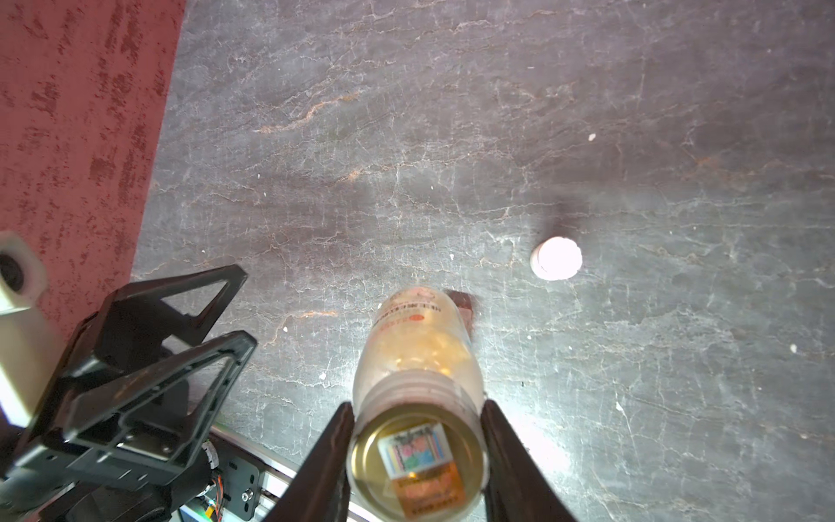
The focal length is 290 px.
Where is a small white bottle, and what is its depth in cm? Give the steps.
Location: (555, 257)
Edges: (551, 237), (559, 279)
Span in the image = √((559 - 551)² + (279 - 237)²) = 43 px
Actual span ≈ 3.2 cm
Depth = focal length · actual span / span in the image = 290 · 3.2 / 43 = 21.6 cm
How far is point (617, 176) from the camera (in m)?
0.29
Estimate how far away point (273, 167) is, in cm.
42.3
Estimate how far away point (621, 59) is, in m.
0.29
